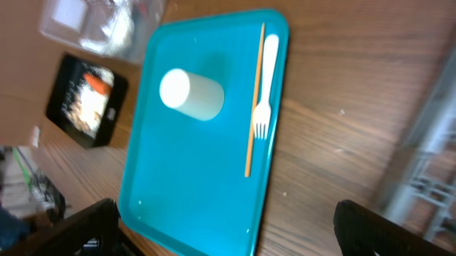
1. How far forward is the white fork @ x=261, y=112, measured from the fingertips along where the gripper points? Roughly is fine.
Still 10 inches.
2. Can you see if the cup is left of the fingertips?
yes
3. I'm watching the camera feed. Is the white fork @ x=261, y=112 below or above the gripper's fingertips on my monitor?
The white fork @ x=261, y=112 appears above the gripper's fingertips in the photo.
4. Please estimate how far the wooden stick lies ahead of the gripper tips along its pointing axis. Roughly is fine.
Something like 13 inches.
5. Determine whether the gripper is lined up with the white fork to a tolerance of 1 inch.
no
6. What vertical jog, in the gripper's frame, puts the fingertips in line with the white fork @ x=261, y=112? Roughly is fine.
The up/down offset of the white fork @ x=261, y=112 from the tool axis, in the gripper frame, is 2 inches down.
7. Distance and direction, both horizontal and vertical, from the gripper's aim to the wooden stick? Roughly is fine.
Jog 2 inches to the right and 2 inches up.
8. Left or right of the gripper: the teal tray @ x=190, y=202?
Confirmed: left.
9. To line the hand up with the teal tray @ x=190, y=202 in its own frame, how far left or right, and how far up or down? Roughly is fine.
To line the gripper up with the teal tray @ x=190, y=202 in its own frame, it should move 2 inches to the left and 8 inches down.
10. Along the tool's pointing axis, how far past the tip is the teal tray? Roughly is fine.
Roughly 9 inches ahead of the tips.
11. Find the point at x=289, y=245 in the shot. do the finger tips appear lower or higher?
The finger tips are higher in the shot.
